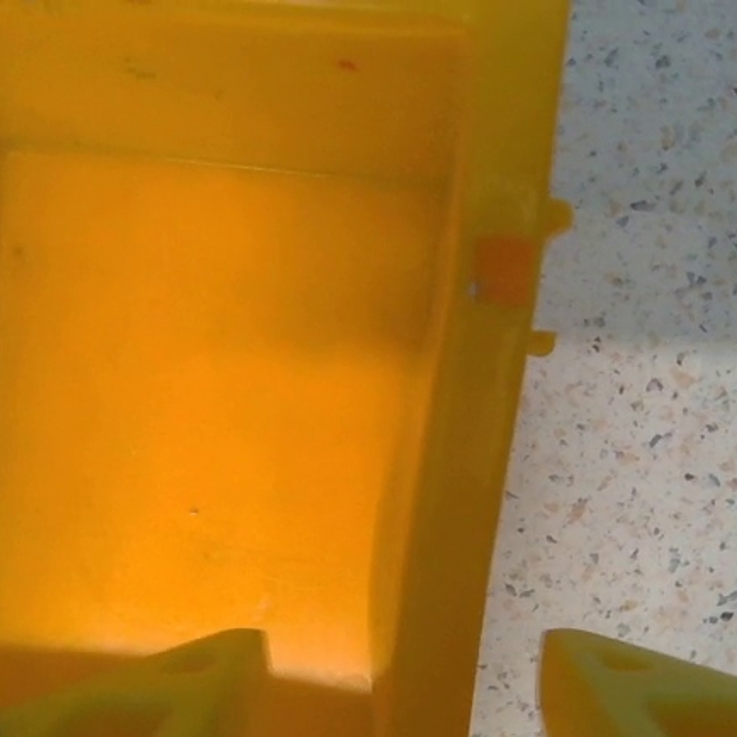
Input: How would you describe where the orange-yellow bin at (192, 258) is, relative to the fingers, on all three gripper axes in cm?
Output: 4.6cm left, then 3.8cm up, then 7.9cm forward
